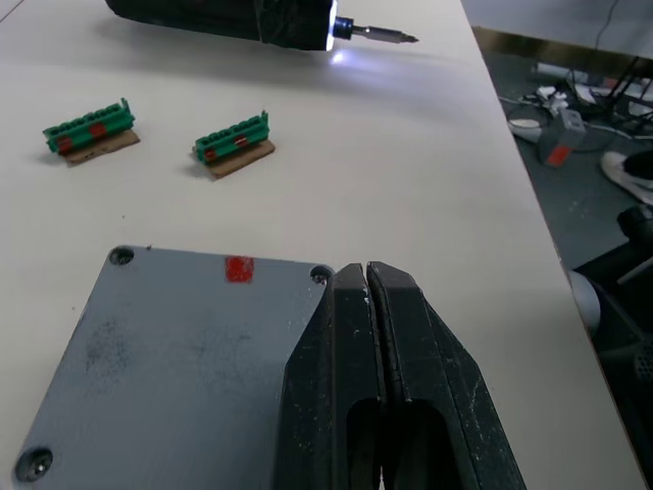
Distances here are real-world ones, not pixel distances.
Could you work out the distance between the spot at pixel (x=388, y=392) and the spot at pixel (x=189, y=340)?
Around 3 in, point to point.

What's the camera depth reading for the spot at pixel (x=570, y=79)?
Estimated at 59 in.

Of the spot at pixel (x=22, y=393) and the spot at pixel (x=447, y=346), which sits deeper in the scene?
The more distant is the spot at pixel (x=22, y=393).

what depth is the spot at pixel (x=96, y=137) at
Approximately 9 in.

